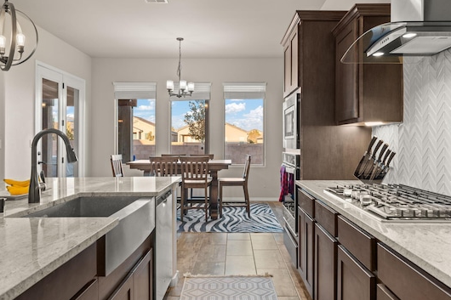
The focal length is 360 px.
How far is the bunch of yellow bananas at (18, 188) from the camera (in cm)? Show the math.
Endpoints: (3, 180), (29, 181)
Physical size ≈ 14.3 cm
Apparent size = √((29 - 3)² + (181 - 180)²) = 26 px
Depth = focal length · physical size / apparent size = 360 · 14.3 / 26 = 198.0 cm
